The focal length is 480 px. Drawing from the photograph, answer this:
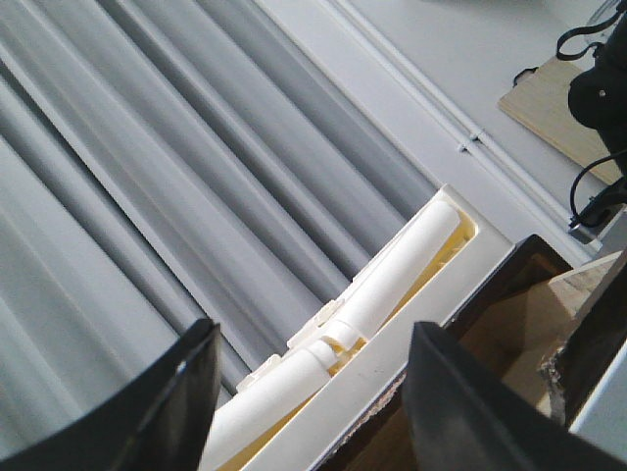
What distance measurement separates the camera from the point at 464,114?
1116 millimetres

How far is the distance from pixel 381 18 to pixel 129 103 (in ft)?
2.118

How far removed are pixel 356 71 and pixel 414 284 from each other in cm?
87.6

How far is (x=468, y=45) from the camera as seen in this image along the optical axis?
1.233 meters

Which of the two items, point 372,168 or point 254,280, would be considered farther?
point 372,168

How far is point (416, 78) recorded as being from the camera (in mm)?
1124

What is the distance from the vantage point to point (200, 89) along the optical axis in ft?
3.275

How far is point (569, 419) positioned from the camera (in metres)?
0.195

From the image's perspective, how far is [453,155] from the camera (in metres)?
1.085

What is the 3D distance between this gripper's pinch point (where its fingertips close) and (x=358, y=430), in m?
0.191

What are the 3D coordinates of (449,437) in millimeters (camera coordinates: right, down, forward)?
(24, 39, 86)

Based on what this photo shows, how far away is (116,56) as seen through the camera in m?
0.998

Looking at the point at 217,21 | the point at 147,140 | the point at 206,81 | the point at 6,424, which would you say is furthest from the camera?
the point at 217,21

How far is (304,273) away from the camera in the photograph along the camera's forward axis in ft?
2.932

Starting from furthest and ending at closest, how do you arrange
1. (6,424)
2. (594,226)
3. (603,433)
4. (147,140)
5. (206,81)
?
(206,81) > (147,140) > (6,424) > (594,226) > (603,433)

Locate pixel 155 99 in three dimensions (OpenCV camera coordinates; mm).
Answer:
(-319, -233, 976)

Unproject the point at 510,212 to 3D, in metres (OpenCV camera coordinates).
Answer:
(0.427, -0.007, 1.054)

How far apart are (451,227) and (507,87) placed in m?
0.967

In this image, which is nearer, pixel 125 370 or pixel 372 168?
pixel 125 370

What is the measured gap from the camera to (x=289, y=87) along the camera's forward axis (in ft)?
3.579

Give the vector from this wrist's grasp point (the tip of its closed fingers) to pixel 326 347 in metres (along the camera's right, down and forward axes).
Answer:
(0.008, 0.051, 0.193)

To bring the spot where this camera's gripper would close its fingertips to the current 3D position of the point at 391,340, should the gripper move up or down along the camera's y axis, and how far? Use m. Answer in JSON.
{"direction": "down", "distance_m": 0.048}

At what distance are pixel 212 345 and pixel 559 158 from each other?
3.914 ft

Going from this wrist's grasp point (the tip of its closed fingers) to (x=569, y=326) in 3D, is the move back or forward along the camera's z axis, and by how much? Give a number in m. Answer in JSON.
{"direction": "forward", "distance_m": 0.101}

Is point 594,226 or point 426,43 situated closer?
point 594,226

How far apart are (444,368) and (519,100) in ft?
3.977

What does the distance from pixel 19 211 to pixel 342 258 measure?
0.570 meters
